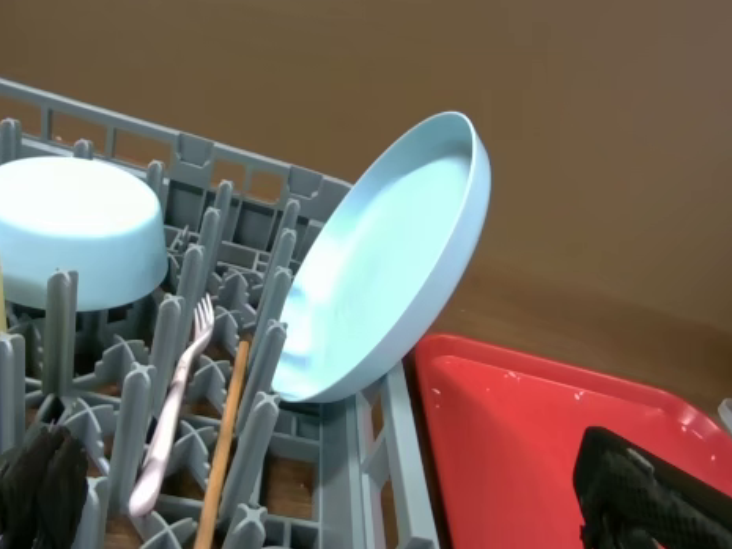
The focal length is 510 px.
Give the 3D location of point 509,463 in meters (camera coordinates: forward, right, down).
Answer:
(0.364, 0.100, 0.132)

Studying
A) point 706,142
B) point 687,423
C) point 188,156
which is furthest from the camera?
point 706,142

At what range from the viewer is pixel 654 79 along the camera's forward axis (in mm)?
572

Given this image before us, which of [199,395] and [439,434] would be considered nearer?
[199,395]

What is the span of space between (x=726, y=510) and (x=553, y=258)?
642 millimetres

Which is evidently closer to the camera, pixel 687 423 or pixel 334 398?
pixel 334 398

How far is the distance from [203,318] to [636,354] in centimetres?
48.8

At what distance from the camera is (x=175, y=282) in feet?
1.164

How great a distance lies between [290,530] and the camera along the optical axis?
24.3 cm

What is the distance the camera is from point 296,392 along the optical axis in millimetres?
263

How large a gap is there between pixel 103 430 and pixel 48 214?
116mm

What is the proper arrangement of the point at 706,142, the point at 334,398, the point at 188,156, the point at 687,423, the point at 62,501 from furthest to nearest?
1. the point at 706,142
2. the point at 687,423
3. the point at 188,156
4. the point at 334,398
5. the point at 62,501

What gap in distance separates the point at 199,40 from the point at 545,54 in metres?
0.363

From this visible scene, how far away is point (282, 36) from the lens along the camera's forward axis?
0.519m

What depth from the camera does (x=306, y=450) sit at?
0.300 m

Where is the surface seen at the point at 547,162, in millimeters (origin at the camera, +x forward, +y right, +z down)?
(610, 210, -130)

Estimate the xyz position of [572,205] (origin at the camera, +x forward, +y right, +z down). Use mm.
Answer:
(640, 250, -85)

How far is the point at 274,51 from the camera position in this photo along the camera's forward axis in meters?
0.525

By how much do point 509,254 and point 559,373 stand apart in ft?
0.747

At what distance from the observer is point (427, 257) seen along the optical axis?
0.277m

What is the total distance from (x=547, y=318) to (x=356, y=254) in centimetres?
32.0

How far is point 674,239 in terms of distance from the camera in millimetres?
674

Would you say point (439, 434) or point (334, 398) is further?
point (439, 434)
